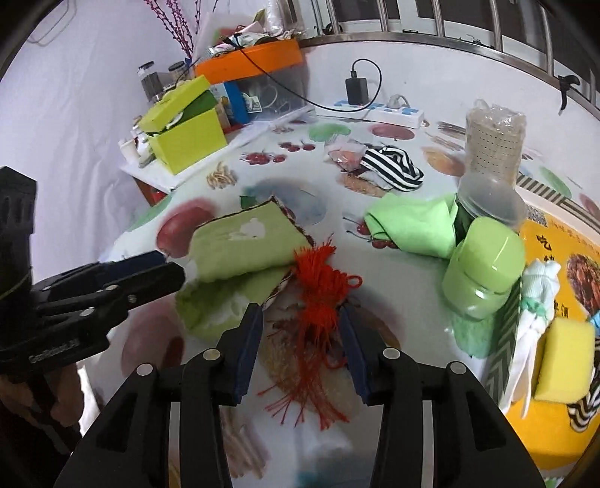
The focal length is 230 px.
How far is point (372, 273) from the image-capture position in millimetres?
180

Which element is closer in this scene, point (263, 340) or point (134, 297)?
point (134, 297)

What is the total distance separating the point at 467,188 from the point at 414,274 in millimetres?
85

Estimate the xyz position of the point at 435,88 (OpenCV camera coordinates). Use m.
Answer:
(0.316, -0.378, 0.359)

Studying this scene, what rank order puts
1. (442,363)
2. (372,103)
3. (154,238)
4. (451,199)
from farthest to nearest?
(372,103) > (154,238) > (451,199) > (442,363)

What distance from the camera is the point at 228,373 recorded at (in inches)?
2.75

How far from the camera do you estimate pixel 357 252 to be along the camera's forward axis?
7.76 inches

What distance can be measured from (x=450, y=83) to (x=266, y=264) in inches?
21.81

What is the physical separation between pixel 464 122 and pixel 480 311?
1.634ft

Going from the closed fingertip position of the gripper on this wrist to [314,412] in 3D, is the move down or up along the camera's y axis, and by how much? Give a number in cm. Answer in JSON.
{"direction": "down", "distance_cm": 6.4}

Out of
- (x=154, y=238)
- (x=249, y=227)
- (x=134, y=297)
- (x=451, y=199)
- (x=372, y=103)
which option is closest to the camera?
(x=134, y=297)

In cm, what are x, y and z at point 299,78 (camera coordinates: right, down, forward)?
(0.2, -50.2, 53.1)

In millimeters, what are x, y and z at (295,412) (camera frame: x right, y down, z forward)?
(-2, 102, 121)

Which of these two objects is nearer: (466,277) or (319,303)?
(466,277)

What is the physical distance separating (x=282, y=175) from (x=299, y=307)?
0.660ft

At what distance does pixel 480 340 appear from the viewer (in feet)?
0.397

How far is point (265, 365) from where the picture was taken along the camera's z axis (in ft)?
0.479

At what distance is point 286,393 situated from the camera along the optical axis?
5.15 inches

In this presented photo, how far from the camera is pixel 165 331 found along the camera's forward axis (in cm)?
17.5

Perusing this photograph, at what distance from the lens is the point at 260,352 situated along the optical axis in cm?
15.4

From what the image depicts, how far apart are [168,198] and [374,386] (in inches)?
14.35

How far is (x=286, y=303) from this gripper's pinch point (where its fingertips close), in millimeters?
49

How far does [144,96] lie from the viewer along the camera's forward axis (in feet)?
2.150

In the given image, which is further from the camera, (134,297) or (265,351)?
(265,351)

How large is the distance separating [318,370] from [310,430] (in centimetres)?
4.2

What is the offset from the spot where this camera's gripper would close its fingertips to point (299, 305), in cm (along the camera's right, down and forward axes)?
(0.0, 0.4, 4.5)

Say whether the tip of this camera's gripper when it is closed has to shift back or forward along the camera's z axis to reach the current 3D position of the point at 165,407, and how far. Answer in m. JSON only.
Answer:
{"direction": "back", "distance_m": 0.071}
